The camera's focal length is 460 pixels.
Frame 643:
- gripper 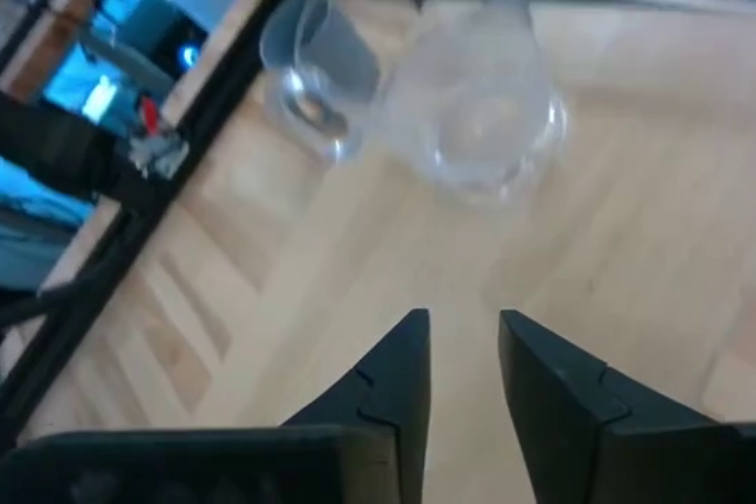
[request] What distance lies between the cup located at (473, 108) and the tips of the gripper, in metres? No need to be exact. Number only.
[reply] 0.13
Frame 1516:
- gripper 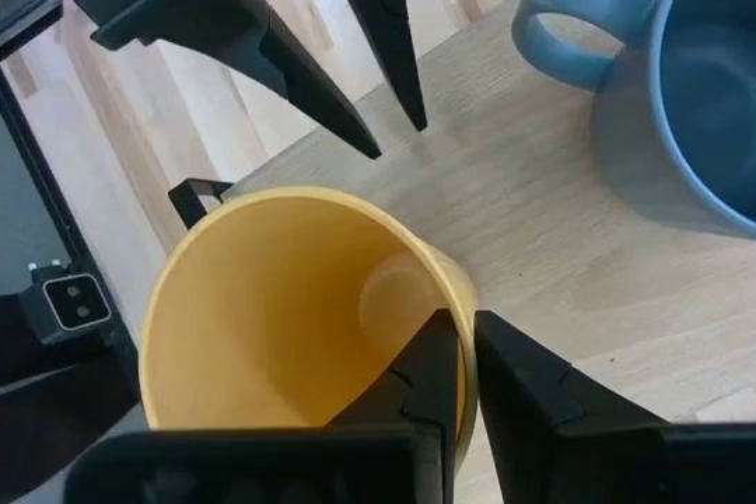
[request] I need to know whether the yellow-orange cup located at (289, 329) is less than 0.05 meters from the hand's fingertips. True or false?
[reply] false
